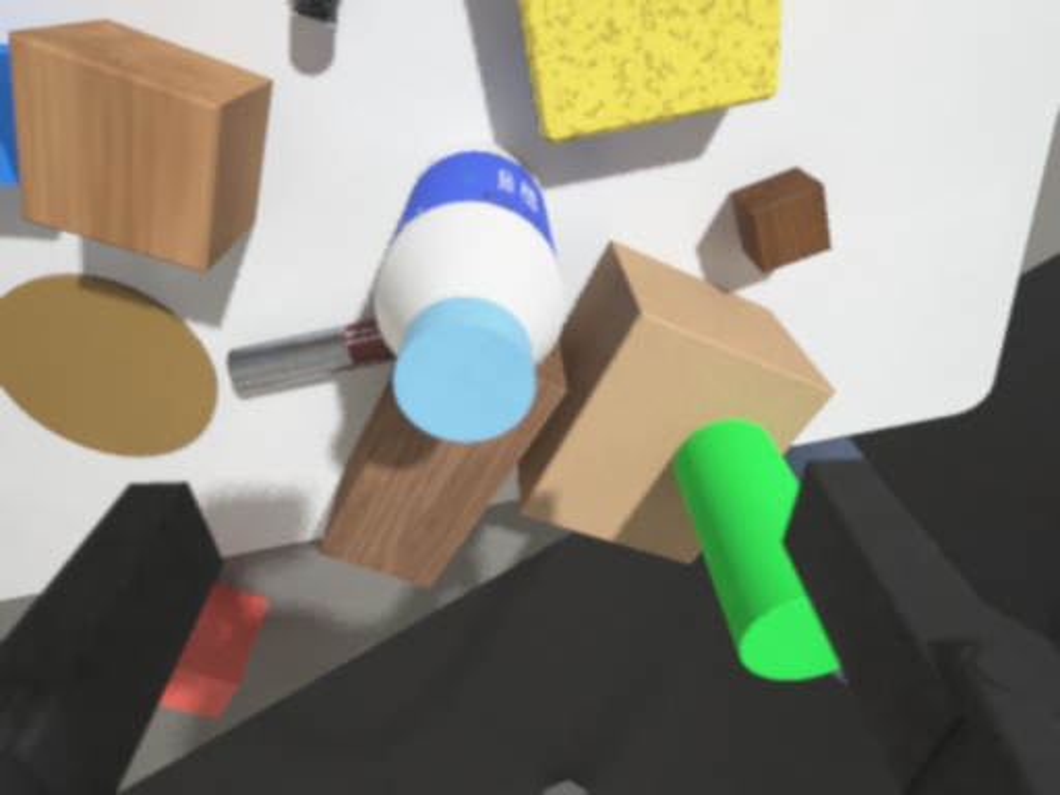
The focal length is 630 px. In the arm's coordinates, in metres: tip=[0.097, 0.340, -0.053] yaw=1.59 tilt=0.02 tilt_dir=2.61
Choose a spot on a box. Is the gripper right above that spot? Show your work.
Box: pixel (653, 394)
Spot straight below the gripper: (501, 398)
Gap right in the image ≈ 0.048 m
Gap up in the image ≈ -0.039 m
Image right, in the arm's axes = (cos(yaw), sin(yaw)) = (cos(1.59), sin(1.59)) = (-0.019, 1.000)
Image up, in the arm's axes = (-sin(yaw), cos(yaw)) = (-1.000, -0.019)
Move = gap right × image right + gap up × image up = 0.048 × (-0.019, 1.000) + (-0.039) × (-1.000, -0.019) = (0.038, 0.049) m
Target = tip + move = (0.097, 0.340) + (0.038, 0.049) = (0.135, 0.389) m
Distance to move = √(0.038² + 0.049²) = 0.062 m
Lined up (within 0.02 m)? 0.062 ≥ 0.02, so no
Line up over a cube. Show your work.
Cube: pixel (781, 218)
Spot straight below the gripper: (501, 398)
Gap right in the image ≈ 0.095 m
Gap up in the image ≈ 0.005 m
Image right, in the arm's axes = (cos(yaw), sin(yaw)) = (cos(1.59), sin(1.59)) = (-0.019, 1.000)
Image up, in the arm's axes = (-sin(yaw), cos(yaw)) = (-1.000, -0.019)
Move = gap right × image right + gap up × image up = 0.095 × (-0.019, 1.000) + 0.005 × (-1.000, -0.019) = (-0.007, 0.095) m
Target = tip + move = (0.097, 0.340) + (-0.007, 0.095) = (0.090, 0.435) m
Distance to move = √((-0.007)² + 0.095²) = 0.095 m
Lined up already (within 0.02 m)? 0.095 ≥ 0.02, so no
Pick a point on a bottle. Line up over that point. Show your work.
Bottle: pixel (470, 292)
Spot straight below the gripper: (501, 398)
Gap right in the image ≈ -0.006 m
Gap up in the image ≈ 0.017 m
Image right, in the arm's axes = (cos(yaw), sin(yaw)) = (cos(1.59), sin(1.59)) = (-0.019, 1.000)
Image up, in the arm's axes = (-sin(yaw), cos(yaw)) = (-1.000, -0.019)
Move = gap right × image right + gap up × image up = -0.006 × (-0.019, 1.000) + 0.017 × (-1.000, -0.019) = (-0.017, -0.006) m
Target = tip + move = (0.097, 0.340) + (-0.017, -0.006) = (0.080, 0.334) m
Distance to move = √((-0.017)² + (-0.006)²) = 0.018 m
Lined up already (within 0.02 m)? 0.018 < 0.02, so yes
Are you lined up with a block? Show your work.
Block: pixel (425, 485)
Spot straight below the gripper: (501, 398)
Gap right in the image ≈ -0.032 m
Gap up in the image ≈ -0.081 m
Image right, in the arm's axes = (cos(yaw), sin(yaw)) = (cos(1.59), sin(1.59)) = (-0.019, 1.000)
Image up, in the arm's axes = (-sin(yaw), cos(yaw)) = (-1.000, -0.019)
Move = gap right × image right + gap up × image up = -0.032 × (-0.019, 1.000) + (-0.081) × (-1.000, -0.019) = (0.082, -0.030) m
Target = tip + move = (0.097, 0.340) + (0.082, -0.030) = (0.179, 0.310) m
Distance to move = √(0.082² + (-0.030)²) = 0.087 m
Lined up (within 0.02 m)? 0.087 ≥ 0.02, so no
